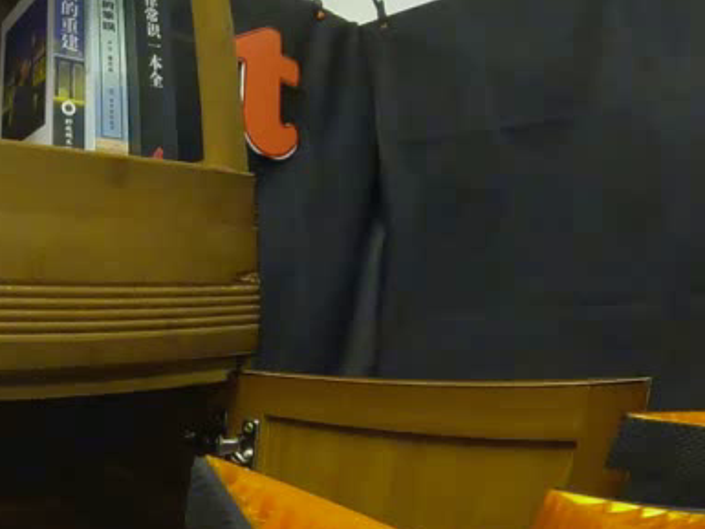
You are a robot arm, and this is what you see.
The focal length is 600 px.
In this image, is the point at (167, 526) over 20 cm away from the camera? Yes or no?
Yes
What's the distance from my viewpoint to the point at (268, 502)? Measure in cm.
12.7 cm
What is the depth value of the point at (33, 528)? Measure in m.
0.457 m
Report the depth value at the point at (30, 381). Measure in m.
0.267 m
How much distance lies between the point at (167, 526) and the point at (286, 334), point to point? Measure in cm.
64.0 cm
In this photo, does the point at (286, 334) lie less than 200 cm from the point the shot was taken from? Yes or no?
Yes
